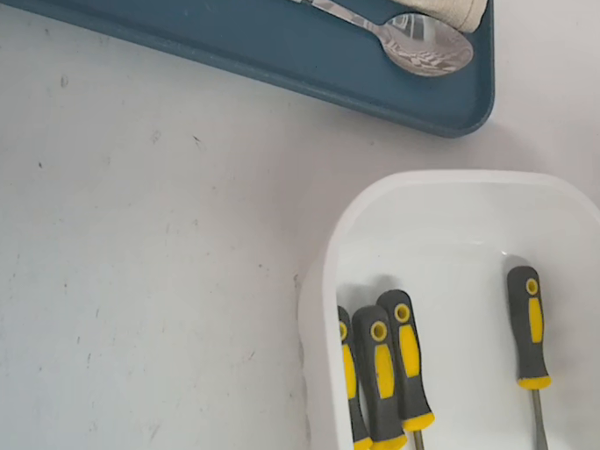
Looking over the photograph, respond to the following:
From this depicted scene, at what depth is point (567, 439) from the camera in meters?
0.31

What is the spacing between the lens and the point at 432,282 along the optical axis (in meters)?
0.32

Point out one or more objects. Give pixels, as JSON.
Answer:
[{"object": "white storage box", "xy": [455, 178]}]

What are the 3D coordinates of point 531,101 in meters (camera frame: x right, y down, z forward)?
(0.169, -0.084, 0.402)

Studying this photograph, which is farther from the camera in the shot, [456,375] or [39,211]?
[456,375]

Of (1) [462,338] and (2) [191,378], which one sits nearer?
(2) [191,378]

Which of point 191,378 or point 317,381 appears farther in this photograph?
point 191,378

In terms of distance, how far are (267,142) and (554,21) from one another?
27.4 centimetres

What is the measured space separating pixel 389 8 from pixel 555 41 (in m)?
0.16

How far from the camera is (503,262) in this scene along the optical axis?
13.41 inches

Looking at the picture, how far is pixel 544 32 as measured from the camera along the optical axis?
429mm

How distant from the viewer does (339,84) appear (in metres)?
0.34

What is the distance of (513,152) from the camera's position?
15.05 inches

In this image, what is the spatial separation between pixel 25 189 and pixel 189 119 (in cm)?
7.9

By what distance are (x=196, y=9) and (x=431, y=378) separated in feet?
0.72

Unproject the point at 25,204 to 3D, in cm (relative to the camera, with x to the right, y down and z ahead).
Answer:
(-11.3, -0.9, 26.7)

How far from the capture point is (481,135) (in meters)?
0.37

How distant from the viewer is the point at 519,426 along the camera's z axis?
325 millimetres
